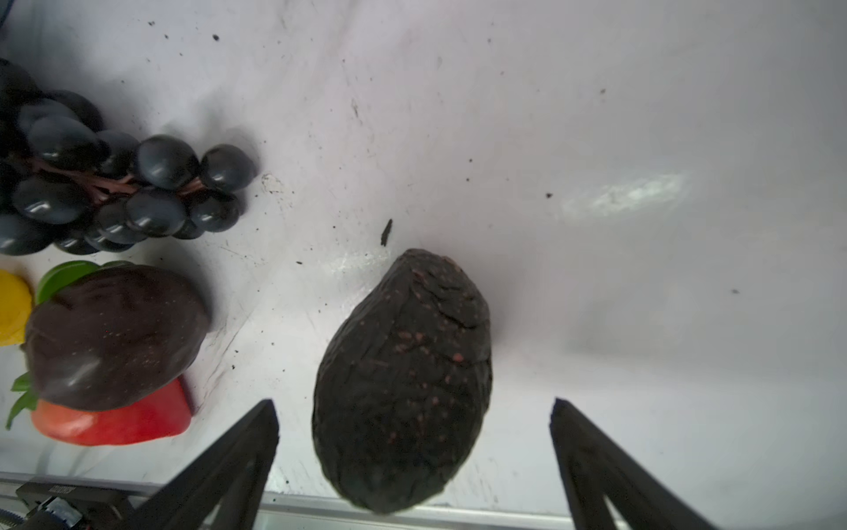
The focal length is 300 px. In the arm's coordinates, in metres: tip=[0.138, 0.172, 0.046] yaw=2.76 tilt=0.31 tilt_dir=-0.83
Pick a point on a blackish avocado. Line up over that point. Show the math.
Blackish avocado: at (402, 376)
Where the gripper would land: (415, 423)
Error right in the picture ~ -0.002 m
Error up in the picture ~ 0.023 m
Picture right, in the arm's axes = (cos(yaw), sin(yaw)) = (cos(2.76), sin(2.76)) = (-0.928, 0.372)
Picture up, in the arm's axes = (-sin(yaw), cos(yaw)) = (-0.372, -0.928)
Move = error right * picture right + error up * picture up = -0.002 * (-0.928, 0.372) + 0.023 * (-0.372, -0.928) = (-0.007, -0.022) m
New position = tip + move = (0.138, 0.172) + (-0.007, -0.022) = (0.131, 0.150) m
Length of the move = sqrt((-0.007)**2 + (-0.022)**2) = 0.023 m
Lined up before moving (within 0.02 m)? 0.023 >= 0.02, so no
